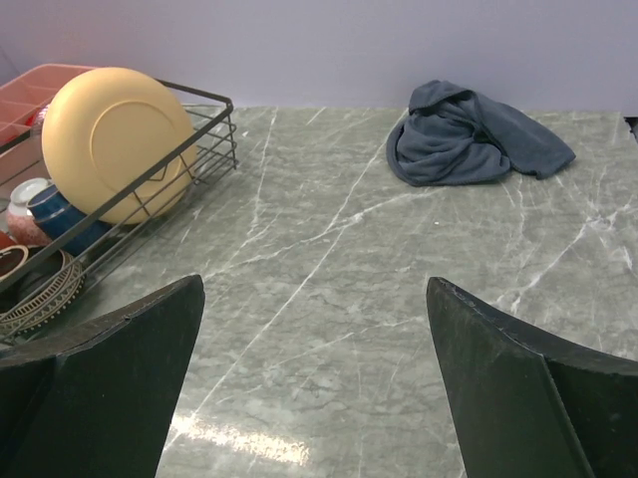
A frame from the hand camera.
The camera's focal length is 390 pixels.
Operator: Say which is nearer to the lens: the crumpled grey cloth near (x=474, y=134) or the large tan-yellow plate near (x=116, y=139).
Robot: The large tan-yellow plate.
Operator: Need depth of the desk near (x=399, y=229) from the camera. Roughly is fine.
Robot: 0.50 m.
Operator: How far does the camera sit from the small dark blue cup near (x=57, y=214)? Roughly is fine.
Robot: 0.45 m.
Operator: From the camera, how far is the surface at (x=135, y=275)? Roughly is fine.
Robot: 0.50 m.
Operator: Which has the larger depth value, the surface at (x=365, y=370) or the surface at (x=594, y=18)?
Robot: The surface at (x=594, y=18).
